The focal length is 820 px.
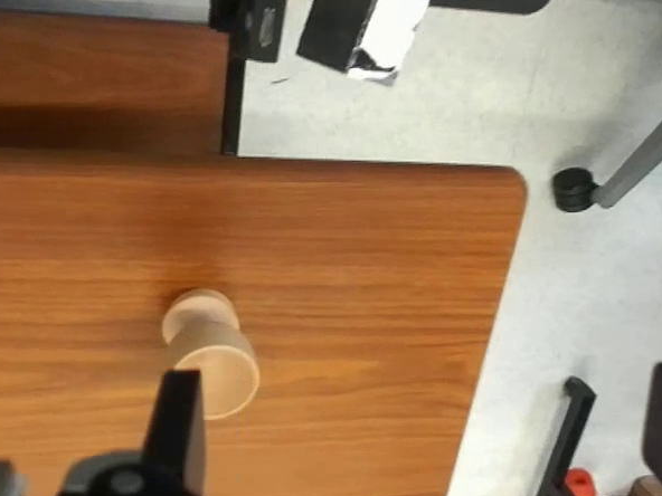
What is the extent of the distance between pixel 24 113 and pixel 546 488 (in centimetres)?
104.1

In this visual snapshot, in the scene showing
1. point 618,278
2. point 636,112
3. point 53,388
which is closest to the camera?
point 53,388

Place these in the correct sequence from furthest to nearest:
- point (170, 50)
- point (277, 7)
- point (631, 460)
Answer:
point (631, 460)
point (170, 50)
point (277, 7)

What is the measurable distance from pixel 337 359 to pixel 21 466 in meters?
0.204

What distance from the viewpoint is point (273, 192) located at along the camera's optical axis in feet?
1.484

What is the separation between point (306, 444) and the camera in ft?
1.738

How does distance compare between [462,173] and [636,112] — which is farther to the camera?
[636,112]

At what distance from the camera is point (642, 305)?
4.498ft

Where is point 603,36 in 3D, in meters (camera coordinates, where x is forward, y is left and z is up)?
(1.147, -0.365, 0.283)

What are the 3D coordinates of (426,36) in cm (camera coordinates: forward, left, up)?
(108.5, -12.2, 27.1)

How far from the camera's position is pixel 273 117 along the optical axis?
1.078 m

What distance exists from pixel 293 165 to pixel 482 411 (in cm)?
102.2

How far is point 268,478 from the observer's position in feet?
1.749

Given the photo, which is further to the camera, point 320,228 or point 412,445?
point 412,445

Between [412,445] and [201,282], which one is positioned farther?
[412,445]

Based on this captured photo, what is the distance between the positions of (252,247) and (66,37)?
1.922 ft

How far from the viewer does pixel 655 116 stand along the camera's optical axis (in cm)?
122.0

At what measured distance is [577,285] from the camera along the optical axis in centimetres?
131.8

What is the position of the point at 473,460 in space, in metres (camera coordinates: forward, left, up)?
(1.434, -0.250, -0.376)

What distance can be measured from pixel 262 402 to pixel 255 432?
0.023 metres

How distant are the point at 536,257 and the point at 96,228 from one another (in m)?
0.947

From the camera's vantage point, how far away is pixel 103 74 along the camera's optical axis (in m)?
0.961

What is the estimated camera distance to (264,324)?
48.6cm
